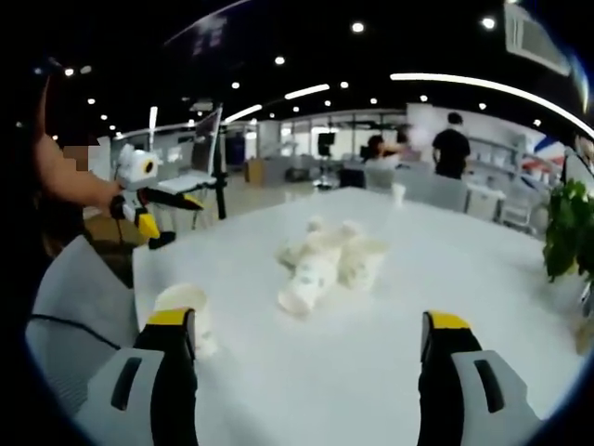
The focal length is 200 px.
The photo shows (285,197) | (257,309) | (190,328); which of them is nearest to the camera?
(190,328)

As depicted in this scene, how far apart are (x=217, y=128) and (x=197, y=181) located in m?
0.189

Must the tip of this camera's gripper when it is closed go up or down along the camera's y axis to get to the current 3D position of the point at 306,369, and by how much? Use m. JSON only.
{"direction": "down", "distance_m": 0.115}

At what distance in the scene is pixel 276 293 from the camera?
327 millimetres

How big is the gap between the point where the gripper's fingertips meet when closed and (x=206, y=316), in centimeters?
14.5

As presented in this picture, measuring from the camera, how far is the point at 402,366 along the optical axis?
0.178m

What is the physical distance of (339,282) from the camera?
35.6 cm

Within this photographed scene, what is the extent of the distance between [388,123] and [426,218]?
505.5 cm

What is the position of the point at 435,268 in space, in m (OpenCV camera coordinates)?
(0.300, 0.096, 0.378)

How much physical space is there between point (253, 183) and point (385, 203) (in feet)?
15.759

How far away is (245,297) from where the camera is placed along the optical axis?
31.1cm

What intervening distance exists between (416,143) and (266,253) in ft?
10.091

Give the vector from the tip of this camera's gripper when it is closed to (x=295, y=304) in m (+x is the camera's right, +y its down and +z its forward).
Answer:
(-0.027, 0.059, 0.145)

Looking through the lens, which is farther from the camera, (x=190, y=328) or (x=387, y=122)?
(x=387, y=122)

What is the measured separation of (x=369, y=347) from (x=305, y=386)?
0.099 m

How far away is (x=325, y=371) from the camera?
18.7 centimetres

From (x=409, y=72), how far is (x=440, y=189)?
293.8 centimetres

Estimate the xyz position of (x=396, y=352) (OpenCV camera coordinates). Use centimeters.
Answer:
(12.0, 16.7, 20.1)

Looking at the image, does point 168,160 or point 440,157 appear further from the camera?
point 168,160

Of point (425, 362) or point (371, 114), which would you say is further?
point (371, 114)

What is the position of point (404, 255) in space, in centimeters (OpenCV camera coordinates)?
(24.2, 7.1, 44.0)

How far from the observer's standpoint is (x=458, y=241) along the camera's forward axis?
0.497 metres

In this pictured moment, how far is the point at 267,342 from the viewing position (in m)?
0.228

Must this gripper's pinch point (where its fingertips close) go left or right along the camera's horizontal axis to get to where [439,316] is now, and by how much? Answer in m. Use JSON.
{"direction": "right", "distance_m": 0.064}

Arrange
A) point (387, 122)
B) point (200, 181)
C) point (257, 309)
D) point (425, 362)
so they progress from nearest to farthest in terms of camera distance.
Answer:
1. point (425, 362)
2. point (257, 309)
3. point (200, 181)
4. point (387, 122)

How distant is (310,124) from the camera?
5039mm

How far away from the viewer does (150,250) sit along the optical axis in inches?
17.33
